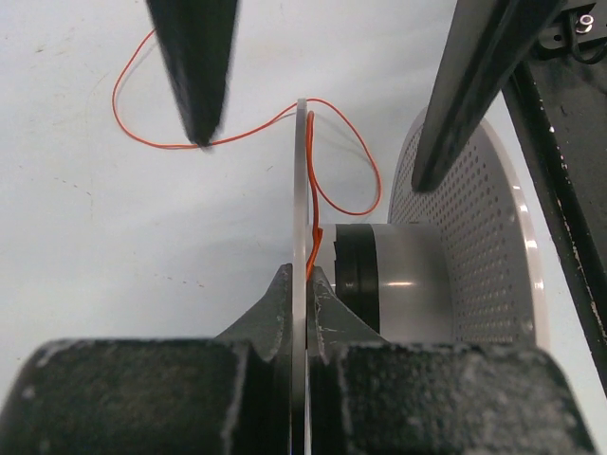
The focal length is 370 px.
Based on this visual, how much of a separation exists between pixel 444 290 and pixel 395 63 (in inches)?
10.22

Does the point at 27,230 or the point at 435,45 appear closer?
the point at 435,45

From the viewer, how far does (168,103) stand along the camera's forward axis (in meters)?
0.378

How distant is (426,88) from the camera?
0.331 m

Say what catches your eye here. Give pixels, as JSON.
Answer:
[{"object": "reddish-orange wire", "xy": [316, 241]}]

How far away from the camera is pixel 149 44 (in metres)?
0.404

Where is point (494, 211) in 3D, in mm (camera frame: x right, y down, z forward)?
(62, -6, 122)

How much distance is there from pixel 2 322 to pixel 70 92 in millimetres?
249

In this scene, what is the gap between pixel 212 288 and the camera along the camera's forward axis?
0.318 m

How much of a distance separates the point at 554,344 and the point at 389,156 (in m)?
0.189

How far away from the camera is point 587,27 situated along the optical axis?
0.306 meters

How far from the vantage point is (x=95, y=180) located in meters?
0.370

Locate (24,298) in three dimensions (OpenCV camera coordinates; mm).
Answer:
(-270, 65, 350)

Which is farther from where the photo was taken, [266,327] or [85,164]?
[85,164]

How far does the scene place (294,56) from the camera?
0.365m

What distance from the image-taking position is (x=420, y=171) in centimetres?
10.1

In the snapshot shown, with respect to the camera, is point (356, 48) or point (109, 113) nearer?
point (356, 48)

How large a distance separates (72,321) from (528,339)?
1.194ft
